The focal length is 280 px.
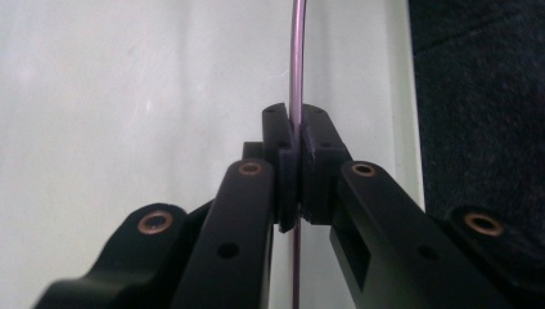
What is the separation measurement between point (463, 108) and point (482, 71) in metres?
0.026

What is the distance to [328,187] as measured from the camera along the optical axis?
0.292 ft

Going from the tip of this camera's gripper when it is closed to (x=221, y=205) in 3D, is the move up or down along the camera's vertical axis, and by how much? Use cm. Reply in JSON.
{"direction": "down", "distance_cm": 1.7}

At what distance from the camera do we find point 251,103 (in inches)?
6.80

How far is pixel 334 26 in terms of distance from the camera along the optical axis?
0.189 meters

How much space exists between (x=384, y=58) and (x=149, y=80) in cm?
15.3

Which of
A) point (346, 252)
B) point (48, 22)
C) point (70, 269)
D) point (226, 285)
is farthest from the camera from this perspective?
point (48, 22)

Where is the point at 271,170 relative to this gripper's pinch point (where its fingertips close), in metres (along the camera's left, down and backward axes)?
(0.005, 0.009, 0.027)

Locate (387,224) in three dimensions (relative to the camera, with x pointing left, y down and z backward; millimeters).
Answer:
(-25, 15, -61)

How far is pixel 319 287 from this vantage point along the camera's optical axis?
15.5 centimetres

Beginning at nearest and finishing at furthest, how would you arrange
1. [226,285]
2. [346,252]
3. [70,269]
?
[226,285] → [346,252] → [70,269]

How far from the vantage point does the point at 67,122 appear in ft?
0.522

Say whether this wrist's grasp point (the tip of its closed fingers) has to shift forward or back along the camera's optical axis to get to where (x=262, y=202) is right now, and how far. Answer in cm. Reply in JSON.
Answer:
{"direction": "back", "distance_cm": 4.0}

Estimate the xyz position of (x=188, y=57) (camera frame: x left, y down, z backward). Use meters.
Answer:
(0.053, -0.061, -0.174)

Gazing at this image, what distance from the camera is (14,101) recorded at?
0.158m

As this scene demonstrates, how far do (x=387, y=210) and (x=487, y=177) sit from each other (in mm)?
175

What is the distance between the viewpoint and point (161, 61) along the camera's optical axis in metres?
0.172

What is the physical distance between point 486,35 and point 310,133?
0.171 meters

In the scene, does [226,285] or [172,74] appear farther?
[172,74]

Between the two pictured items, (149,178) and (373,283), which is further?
(149,178)

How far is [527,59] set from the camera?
170mm

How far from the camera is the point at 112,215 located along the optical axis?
15.2 cm

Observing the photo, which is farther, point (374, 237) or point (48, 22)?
point (48, 22)

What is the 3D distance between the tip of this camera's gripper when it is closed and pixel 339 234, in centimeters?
4.0

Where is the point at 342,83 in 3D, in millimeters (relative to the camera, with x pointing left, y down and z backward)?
(-45, -47, -181)

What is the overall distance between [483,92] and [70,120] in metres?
0.261

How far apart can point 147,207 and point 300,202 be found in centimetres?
4.9
